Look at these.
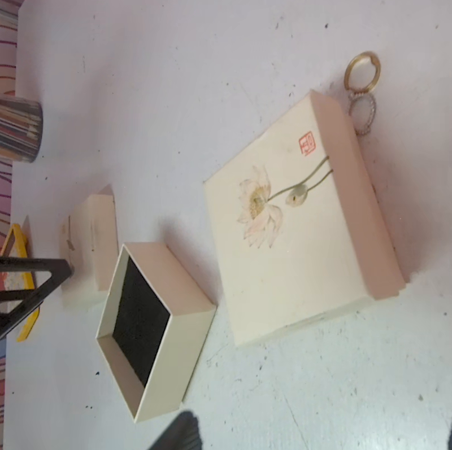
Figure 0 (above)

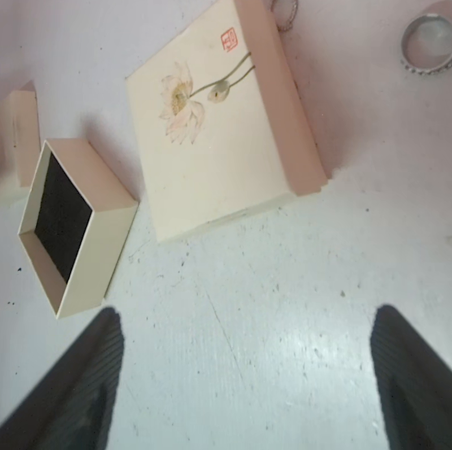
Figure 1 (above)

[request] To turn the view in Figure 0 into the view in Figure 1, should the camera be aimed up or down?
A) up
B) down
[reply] B)
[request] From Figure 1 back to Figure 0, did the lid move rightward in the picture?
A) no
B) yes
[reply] B)
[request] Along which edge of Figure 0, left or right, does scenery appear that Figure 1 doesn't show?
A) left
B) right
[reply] A)
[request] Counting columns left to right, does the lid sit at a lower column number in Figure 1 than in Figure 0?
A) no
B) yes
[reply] B)
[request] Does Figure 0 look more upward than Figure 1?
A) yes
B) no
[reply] A)
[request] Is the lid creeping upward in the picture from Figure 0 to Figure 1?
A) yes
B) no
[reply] A)
